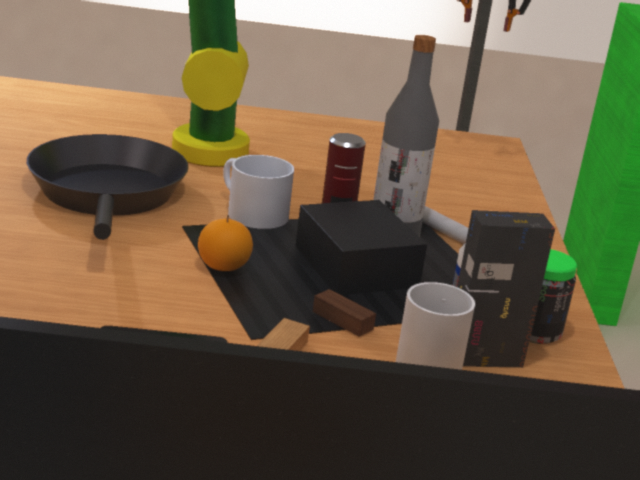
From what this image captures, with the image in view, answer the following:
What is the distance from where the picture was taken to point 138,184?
5.248ft

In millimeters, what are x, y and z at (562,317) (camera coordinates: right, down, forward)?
(301, 96, 1285)

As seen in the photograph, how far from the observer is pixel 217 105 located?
1.671m

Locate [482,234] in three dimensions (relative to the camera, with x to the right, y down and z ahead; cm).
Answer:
(18.1, -0.6, 115.3)

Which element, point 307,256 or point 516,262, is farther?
point 307,256

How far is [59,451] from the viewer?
39.24 inches

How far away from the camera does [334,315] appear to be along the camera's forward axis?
127.8cm

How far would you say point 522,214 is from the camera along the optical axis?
1.188 metres

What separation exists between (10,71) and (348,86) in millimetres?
1546

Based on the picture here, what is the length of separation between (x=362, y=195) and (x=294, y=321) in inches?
18.96

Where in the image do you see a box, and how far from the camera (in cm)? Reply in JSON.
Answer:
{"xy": [360, 246], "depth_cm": 133.9}

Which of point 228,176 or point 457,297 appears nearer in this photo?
point 457,297

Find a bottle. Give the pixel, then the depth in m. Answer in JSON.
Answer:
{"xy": [409, 141], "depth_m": 1.434}

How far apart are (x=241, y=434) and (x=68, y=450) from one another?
0.555 ft

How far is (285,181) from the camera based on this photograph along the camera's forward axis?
149.4 centimetres

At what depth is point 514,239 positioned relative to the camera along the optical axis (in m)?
1.161

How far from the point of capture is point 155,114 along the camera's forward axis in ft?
6.271

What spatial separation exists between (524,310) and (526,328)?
0.083 feet

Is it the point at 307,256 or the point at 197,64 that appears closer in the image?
the point at 307,256
